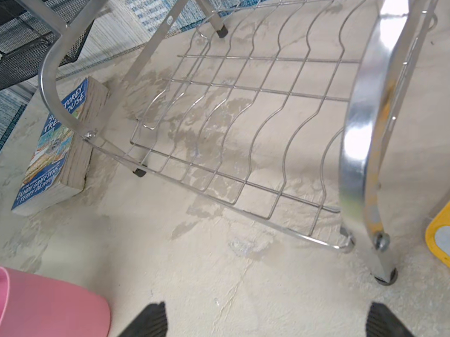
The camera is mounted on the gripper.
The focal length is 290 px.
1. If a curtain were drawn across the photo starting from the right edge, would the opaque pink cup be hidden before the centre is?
no
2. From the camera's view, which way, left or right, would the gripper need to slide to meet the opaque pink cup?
left
